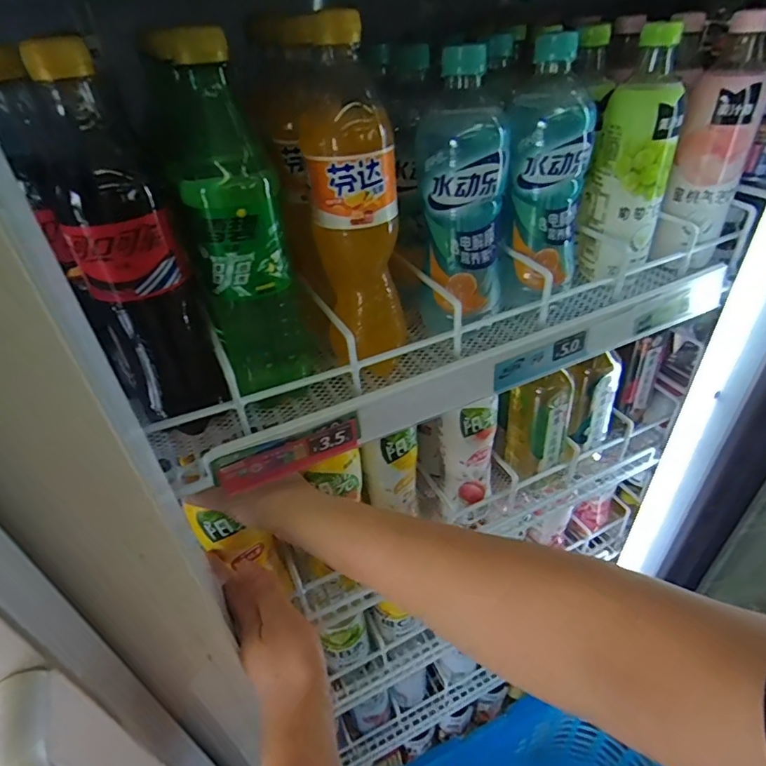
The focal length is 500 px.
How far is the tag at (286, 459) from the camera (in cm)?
35.3
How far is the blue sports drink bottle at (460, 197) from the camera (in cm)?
39.6
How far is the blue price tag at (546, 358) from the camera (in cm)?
42.5
